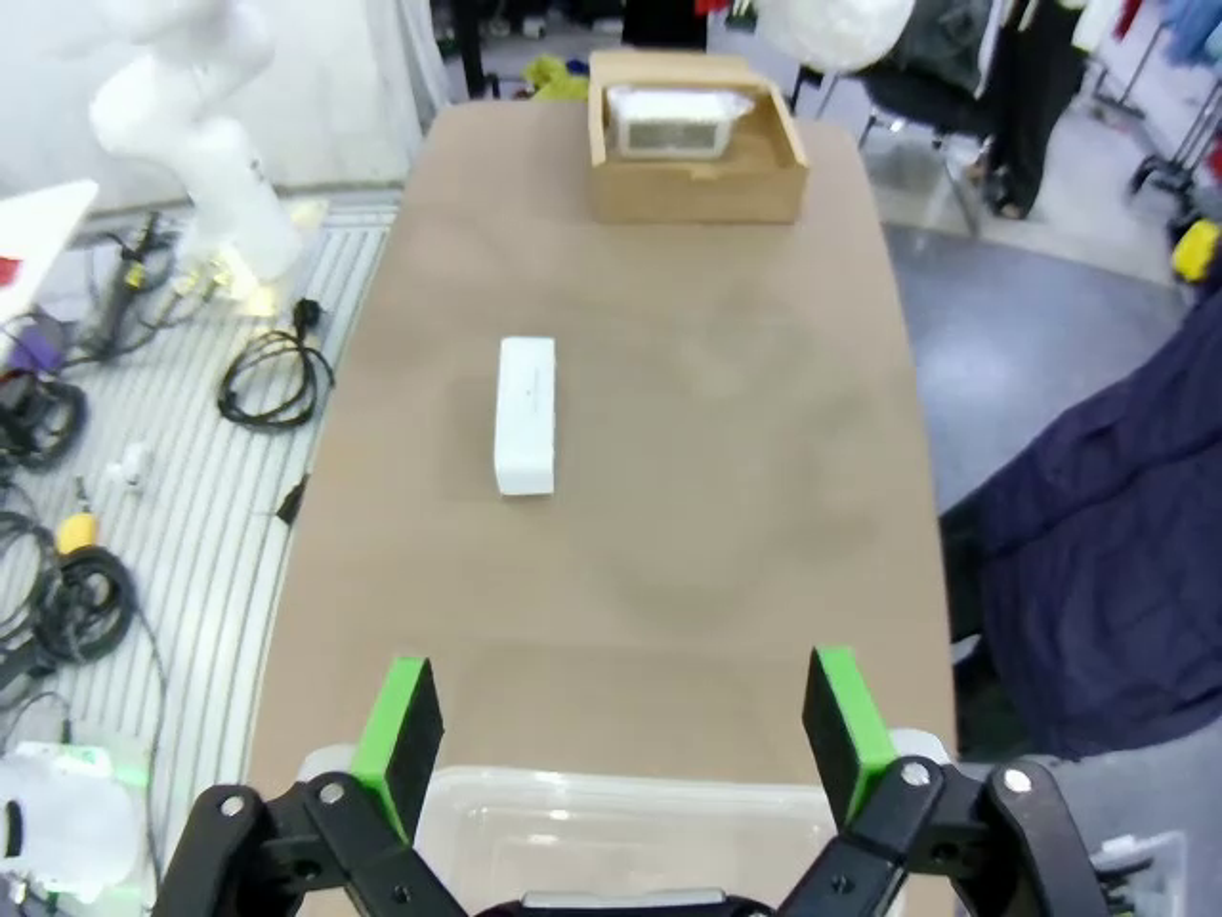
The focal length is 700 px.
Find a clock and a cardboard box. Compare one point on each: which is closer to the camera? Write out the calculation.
Clock: pixel (526, 409), depth ≈ 57.4 cm
Cardboard box: pixel (697, 172), depth ≈ 71.1 cm
Compare the depths: 57.4 < 71.1
Closer: clock
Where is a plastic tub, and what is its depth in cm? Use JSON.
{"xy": [631, 824], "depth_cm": 49.0}
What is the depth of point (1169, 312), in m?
1.995
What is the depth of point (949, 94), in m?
1.850
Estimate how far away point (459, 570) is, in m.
0.585
